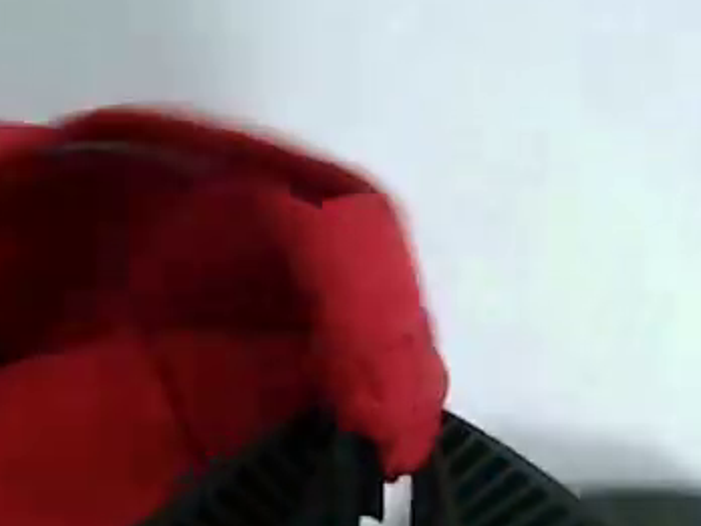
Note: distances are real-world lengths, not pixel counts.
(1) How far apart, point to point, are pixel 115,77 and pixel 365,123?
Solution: 5.8 cm or so.
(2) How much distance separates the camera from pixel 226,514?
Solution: The depth is 10.5 cm.
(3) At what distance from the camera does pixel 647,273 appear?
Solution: Pixel 647,273 sits about 22.8 cm away.
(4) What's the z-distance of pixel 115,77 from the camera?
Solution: I'd say 21.5 cm.
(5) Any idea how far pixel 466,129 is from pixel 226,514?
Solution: About 14.0 cm apart.
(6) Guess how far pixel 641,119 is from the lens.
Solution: I'd say 22.7 cm.
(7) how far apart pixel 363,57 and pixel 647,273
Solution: I'd say 9.0 cm.
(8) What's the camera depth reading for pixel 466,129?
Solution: Depth: 22.3 cm.
